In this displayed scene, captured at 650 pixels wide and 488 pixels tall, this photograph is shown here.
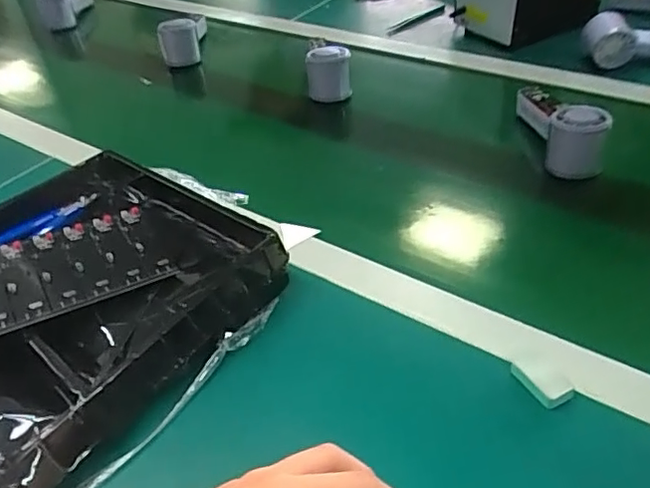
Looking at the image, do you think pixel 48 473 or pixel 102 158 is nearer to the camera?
pixel 48 473

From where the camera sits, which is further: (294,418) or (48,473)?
(294,418)

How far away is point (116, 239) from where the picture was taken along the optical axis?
19.62 inches

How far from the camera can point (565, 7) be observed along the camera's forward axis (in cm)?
80.8

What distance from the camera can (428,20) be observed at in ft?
3.15

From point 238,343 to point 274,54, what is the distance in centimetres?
75.3

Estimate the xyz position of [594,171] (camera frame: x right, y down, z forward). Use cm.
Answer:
(28.0, -7.5, 59.1)

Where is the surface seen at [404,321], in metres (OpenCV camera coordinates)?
(0.064, 0.062, 0.458)

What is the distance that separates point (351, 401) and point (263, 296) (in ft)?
0.36

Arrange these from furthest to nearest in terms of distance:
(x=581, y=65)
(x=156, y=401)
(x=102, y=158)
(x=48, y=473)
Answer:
(x=581, y=65) → (x=102, y=158) → (x=156, y=401) → (x=48, y=473)

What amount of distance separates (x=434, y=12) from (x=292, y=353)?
743mm

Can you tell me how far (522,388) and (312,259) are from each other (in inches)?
8.73

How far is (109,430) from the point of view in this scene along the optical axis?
38.0 centimetres

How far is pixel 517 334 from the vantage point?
17.18 inches

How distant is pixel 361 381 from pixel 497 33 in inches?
25.07

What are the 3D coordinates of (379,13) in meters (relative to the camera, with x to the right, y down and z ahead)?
(0.100, -0.420, 1.036)

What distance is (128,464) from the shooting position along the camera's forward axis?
38.2 cm

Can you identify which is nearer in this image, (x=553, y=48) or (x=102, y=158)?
(x=102, y=158)

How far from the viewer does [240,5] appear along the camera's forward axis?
1219mm

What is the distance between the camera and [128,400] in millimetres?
390

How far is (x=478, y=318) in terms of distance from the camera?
0.46 metres

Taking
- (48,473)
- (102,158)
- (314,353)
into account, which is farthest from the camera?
(102,158)

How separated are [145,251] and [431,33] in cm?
66.5
